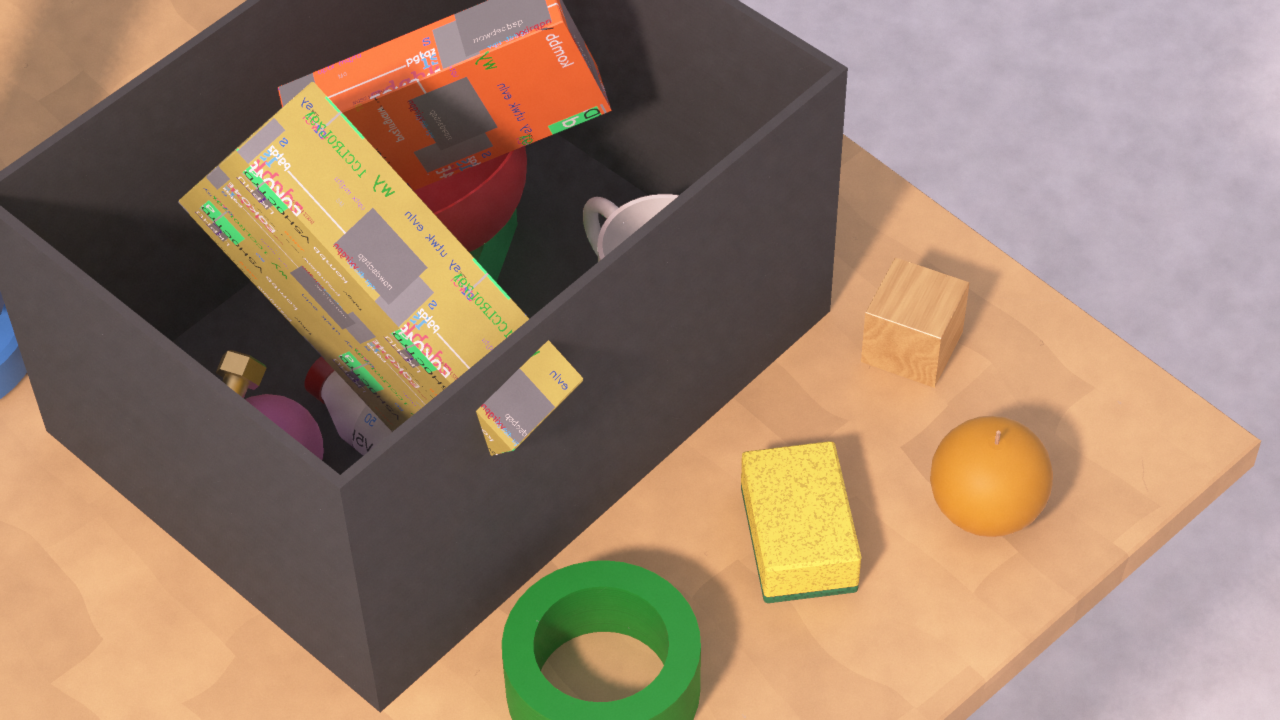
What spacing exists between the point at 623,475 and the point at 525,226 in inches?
8.91

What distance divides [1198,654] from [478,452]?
4.145ft

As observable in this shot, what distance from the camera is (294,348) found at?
1.614 metres

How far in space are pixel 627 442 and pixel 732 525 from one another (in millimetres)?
84

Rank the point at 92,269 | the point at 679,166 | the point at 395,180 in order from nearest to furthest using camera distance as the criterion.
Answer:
the point at 395,180 < the point at 92,269 < the point at 679,166

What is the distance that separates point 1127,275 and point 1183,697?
526 mm

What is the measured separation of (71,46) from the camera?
179.0cm

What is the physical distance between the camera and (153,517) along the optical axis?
1.530 metres

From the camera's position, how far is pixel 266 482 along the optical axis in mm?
1349

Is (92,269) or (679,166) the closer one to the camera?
(92,269)

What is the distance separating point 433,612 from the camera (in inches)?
56.41

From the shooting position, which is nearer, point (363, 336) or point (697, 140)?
point (363, 336)

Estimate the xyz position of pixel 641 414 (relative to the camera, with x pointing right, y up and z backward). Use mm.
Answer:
(1, -32, -1500)

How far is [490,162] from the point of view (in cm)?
160.1

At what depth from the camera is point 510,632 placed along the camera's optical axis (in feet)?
4.680

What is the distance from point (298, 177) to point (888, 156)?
1.604 m

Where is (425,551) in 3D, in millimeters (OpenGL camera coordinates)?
(-117, -105, -1385)

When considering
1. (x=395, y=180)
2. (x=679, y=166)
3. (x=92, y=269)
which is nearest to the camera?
(x=395, y=180)

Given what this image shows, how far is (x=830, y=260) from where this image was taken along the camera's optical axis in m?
1.587

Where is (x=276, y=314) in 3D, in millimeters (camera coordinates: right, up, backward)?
(-234, 29, -1631)

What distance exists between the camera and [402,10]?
1.614 metres

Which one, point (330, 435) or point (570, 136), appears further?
point (570, 136)

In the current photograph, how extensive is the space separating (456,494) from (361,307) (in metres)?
0.114
